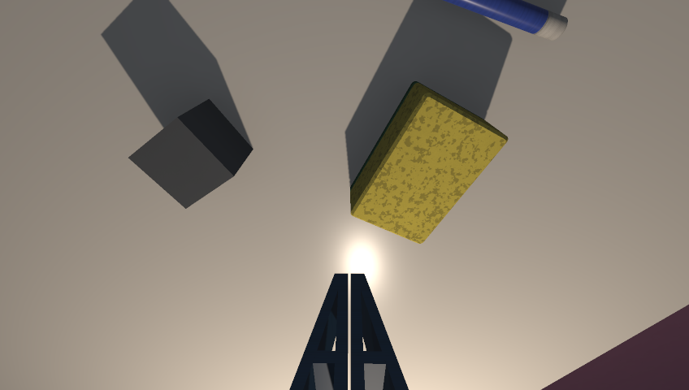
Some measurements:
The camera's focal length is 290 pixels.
- the depth at the sponge at (422, 164)? Measure in centimeters. A rough figure will do.
= 19
- Compute the norm of the vector from the block at (193, 153) to the sponge at (422, 164). Measure in centimeters. A rough figure will do.
= 15
- Estimate the true distance between the spot at (85, 296) and the spot at (687, 223). Measure in centimeters. A rough figure will do.
= 61
- If you measured straight from the spot at (548, 194) to the spot at (571, 218) with a ruler, what would you get? Measure in centimeters. A rough figure will do.
= 4
